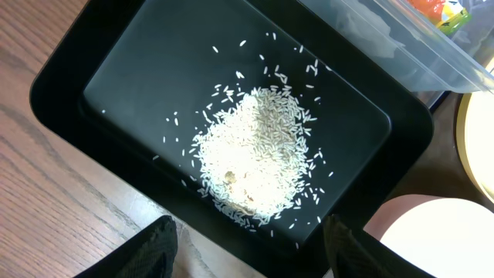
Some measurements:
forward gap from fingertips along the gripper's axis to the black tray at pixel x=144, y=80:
15 cm
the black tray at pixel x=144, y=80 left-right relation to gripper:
left
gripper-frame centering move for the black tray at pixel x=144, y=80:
left 9 cm, up 2 cm
